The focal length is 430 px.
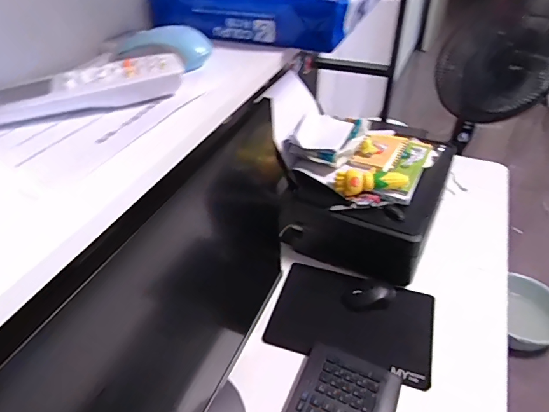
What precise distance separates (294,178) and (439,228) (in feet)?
1.568

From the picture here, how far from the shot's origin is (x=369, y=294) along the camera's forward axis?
82.8 centimetres

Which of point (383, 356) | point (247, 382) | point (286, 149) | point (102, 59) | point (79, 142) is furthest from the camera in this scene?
point (286, 149)

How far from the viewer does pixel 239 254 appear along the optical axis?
0.877 metres

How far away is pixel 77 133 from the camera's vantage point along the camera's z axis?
0.300 metres

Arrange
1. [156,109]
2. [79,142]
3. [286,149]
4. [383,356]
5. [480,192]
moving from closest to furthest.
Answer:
1. [79,142]
2. [156,109]
3. [383,356]
4. [286,149]
5. [480,192]

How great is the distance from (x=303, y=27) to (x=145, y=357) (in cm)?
60.1

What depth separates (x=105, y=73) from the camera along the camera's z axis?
1.102ft

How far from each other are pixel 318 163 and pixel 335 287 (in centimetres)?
25.2

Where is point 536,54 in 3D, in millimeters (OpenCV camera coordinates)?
(869, -504, 1449)

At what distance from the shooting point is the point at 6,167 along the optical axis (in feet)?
0.898

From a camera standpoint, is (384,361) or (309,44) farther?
(384,361)

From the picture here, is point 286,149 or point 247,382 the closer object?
point 247,382

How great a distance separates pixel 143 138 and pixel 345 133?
0.738m

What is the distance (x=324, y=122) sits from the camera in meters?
1.006

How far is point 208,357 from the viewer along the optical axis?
776 mm

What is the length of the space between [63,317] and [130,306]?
4.33 inches

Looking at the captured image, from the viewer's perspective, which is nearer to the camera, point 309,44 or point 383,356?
point 309,44

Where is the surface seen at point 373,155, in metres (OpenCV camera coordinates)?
(0.209, -0.108, 0.916)

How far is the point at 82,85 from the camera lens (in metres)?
0.318

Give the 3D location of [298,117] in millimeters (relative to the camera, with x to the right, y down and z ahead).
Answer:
(59, -222, 1071)

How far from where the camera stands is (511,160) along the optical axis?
8.045 feet

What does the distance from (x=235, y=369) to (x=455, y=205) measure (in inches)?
29.04
